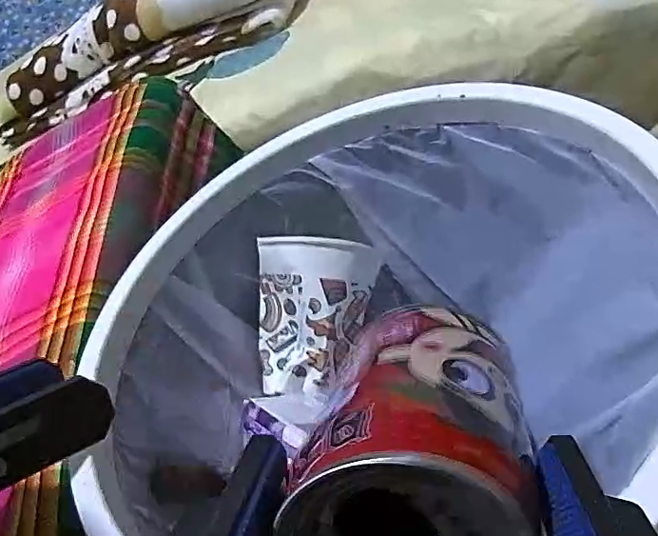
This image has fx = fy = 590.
### Give me the range from the camera to the spot at pixel (181, 232). Answer in a sentence.
The distance between the lens and the spot at pixel (181, 232) is 27.2 centimetres.

### Find the depth of the spot at pixel (291, 209). Answer in a sentence.
As far as I can tell, the spot at pixel (291, 209) is 29.6 centimetres from the camera.

### please estimate depth for the spot at pixel (228, 446)
Answer in a sentence.
From where the picture was taken, the spot at pixel (228, 446) is about 26.1 centimetres away.

### Less than 10 centimetres between the lens and the spot at pixel (402, 248)? Write 1 for yes and 0 for no.
0

### Depth-wise, the spot at pixel (280, 488) or the spot at pixel (226, 110): which comes first? Answer in a sentence.
Looking at the spot at pixel (280, 488) and the spot at pixel (226, 110), what sits nearer the lens is the spot at pixel (280, 488).

### Where along the depth axis is the spot at pixel (428, 505), counting from the camera? Answer in a sentence.
The camera sees the spot at pixel (428, 505) at a depth of 9.5 centimetres.

### How far apart are the spot at pixel (226, 110) and the spot at pixel (402, 248) in real space, point to point? Answer in a sentence.
The vector from the spot at pixel (226, 110) to the spot at pixel (402, 248) has a length of 30.5 centimetres.

